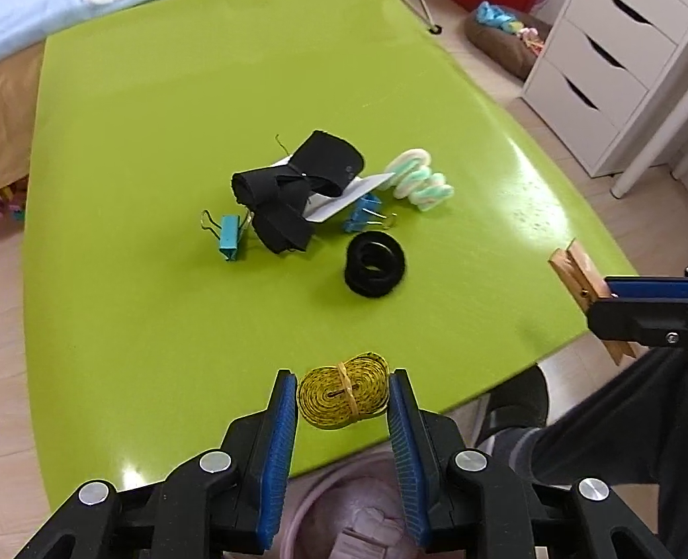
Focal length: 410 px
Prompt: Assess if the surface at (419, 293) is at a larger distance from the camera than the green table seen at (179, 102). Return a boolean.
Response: false

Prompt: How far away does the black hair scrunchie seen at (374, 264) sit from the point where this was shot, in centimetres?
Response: 24.8 cm

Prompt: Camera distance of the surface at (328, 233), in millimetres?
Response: 261 mm

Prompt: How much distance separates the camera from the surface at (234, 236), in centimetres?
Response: 23.4 cm

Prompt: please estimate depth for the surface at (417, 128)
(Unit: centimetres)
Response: 33.2 cm

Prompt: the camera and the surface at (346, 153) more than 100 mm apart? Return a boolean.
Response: true

